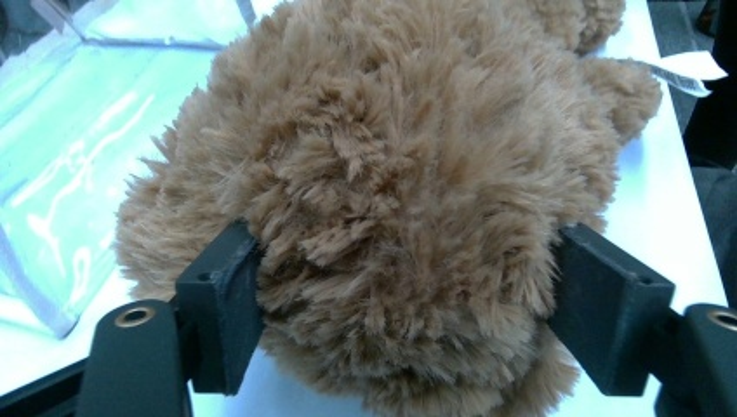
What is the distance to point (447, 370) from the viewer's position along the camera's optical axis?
0.079 metres

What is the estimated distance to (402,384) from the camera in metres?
0.082

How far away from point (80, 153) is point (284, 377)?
22.6cm

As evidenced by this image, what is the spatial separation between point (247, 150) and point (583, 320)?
7.9 centimetres

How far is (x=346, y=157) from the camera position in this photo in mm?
73

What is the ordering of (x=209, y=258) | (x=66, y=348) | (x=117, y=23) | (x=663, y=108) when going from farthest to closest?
(x=117, y=23) → (x=663, y=108) → (x=66, y=348) → (x=209, y=258)

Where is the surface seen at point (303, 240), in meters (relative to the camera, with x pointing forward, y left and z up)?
(0.076, 0.013, -0.006)

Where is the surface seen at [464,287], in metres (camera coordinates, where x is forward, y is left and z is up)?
(0.074, -0.019, -0.015)

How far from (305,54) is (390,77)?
2.1 centimetres

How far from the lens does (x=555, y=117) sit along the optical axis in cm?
8.5

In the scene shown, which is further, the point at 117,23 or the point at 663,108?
the point at 117,23

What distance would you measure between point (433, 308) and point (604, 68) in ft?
0.509

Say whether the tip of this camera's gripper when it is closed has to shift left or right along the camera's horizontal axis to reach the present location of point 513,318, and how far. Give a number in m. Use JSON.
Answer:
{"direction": "right", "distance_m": 0.020}

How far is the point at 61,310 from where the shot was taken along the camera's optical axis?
0.192 m

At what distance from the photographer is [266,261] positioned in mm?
79

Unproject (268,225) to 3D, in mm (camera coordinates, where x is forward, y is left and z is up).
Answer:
(77, 21, -3)

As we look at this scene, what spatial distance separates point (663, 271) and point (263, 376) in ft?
0.620

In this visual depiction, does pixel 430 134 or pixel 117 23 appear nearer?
pixel 430 134

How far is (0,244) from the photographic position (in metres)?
0.159

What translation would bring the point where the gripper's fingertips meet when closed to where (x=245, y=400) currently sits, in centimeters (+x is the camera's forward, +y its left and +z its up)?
(4.8, 6.2, -7.5)

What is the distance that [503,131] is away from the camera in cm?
7.8

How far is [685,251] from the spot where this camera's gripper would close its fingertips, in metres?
0.156

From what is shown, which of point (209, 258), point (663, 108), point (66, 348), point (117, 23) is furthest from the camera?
point (117, 23)

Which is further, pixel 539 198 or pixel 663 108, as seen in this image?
pixel 663 108

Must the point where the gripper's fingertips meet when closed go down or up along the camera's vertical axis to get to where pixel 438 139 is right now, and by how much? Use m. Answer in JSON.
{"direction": "up", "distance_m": 0.021}

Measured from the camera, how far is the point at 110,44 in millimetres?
349
